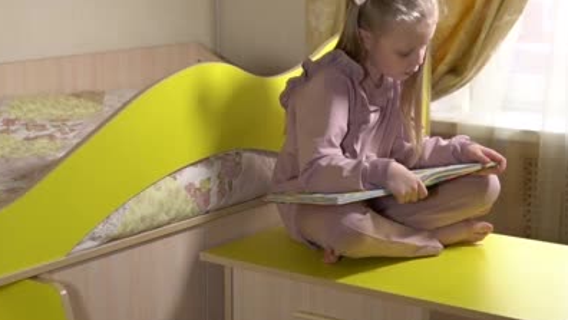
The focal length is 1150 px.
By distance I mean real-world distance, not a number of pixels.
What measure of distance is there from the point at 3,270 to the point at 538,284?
3.00 feet

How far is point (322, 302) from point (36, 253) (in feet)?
1.67

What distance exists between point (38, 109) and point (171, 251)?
619 millimetres

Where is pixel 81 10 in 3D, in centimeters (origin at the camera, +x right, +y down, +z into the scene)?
(-53, -39, 300)

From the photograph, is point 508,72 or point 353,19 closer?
point 353,19

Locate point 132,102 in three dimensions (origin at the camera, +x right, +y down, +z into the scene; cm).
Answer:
(-27, -10, 208)

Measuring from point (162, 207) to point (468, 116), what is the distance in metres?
1.01

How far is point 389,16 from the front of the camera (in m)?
2.09

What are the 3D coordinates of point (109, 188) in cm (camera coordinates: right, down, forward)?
(-31, 5, 208)

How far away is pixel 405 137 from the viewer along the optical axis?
2.26 m

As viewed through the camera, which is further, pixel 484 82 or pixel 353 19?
pixel 484 82

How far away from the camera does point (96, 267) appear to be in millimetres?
2107

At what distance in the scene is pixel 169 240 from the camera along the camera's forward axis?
7.38ft

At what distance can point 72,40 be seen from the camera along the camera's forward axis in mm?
2992

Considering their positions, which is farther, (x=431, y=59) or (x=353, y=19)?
(x=431, y=59)

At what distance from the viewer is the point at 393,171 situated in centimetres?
204

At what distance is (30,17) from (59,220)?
40.0 inches

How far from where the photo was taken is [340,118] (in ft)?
6.91

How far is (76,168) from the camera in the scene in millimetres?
2019

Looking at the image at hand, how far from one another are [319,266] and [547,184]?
866 mm

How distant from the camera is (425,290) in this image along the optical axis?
6.43ft
